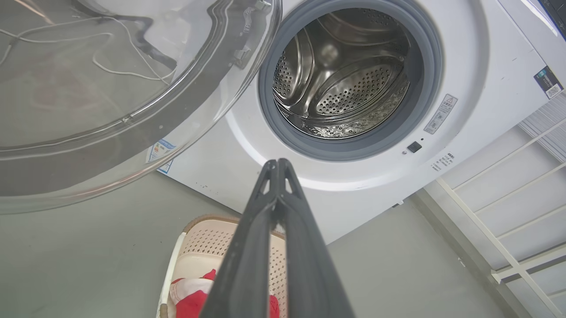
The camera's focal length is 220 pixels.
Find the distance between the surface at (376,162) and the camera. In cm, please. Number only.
51.0
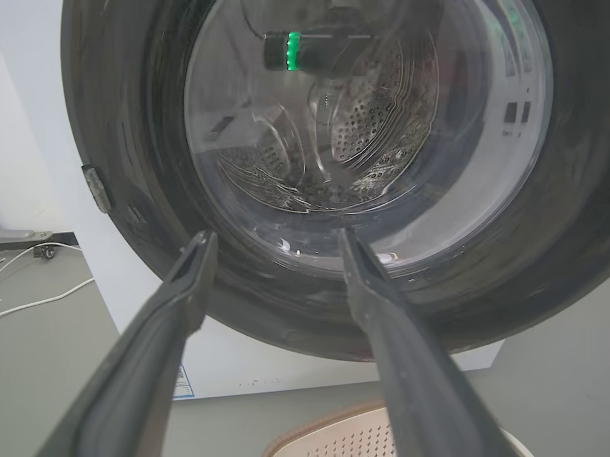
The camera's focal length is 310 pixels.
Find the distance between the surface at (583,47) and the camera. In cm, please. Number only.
27.2
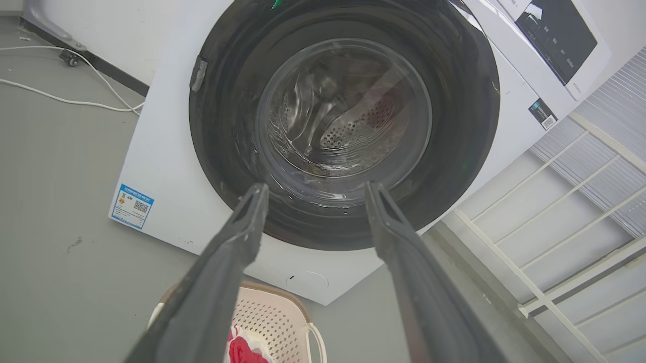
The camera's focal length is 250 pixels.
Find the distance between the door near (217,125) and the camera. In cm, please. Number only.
39.8
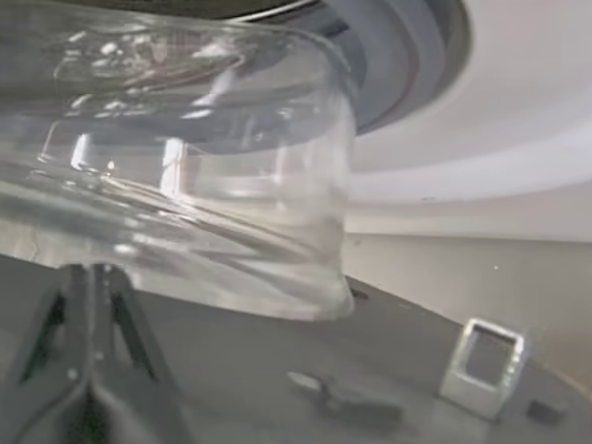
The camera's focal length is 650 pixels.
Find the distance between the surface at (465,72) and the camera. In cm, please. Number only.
29.3
